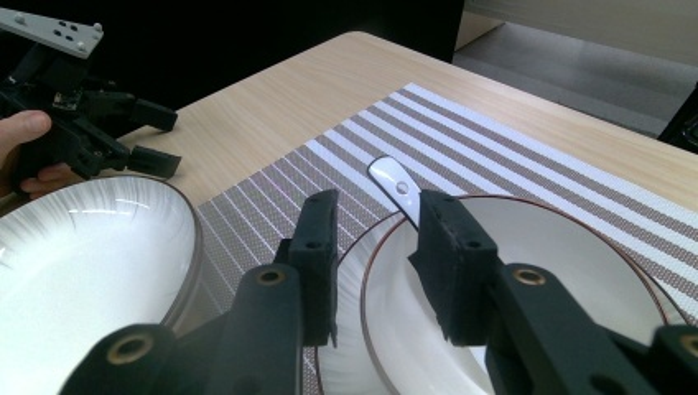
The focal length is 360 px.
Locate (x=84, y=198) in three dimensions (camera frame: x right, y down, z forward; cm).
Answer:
(-20.7, 0.2, 27.9)

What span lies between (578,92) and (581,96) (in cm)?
2.8

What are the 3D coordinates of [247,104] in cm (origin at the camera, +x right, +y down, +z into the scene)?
(-11.5, -10.6, 41.1)

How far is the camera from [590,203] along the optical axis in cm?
26.4

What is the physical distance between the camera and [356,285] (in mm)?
213

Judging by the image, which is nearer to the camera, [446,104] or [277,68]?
[446,104]

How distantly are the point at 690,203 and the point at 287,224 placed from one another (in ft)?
0.969

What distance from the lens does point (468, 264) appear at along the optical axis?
73 mm

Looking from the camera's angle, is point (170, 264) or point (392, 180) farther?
point (170, 264)

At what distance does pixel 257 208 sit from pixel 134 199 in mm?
95

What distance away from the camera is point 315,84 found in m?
0.426

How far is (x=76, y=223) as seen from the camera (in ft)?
0.908

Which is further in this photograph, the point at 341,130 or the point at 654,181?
the point at 341,130

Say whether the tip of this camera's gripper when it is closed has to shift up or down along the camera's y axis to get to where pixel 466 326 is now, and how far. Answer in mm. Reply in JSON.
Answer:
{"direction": "down", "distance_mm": 22}

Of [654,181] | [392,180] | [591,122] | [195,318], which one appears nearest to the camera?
[392,180]

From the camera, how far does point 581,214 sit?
258 millimetres

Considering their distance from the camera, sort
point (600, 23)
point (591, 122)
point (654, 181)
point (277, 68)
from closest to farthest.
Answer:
1. point (654, 181)
2. point (591, 122)
3. point (277, 68)
4. point (600, 23)

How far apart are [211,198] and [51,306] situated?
130mm

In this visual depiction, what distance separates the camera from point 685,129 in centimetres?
66.1

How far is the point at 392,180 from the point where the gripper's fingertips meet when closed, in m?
0.068

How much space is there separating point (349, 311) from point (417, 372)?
0.157 feet

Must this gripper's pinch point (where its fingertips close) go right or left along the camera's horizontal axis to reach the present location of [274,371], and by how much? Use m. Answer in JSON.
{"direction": "left", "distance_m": 0.019}

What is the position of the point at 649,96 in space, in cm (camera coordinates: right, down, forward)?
(117.4, -39.0, 138.2)

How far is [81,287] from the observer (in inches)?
9.74

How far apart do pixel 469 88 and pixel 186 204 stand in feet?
1.003

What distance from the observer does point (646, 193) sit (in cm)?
26.5

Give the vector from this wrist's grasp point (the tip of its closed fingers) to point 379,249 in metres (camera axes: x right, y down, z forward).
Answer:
(0.006, 0.018, 0.055)
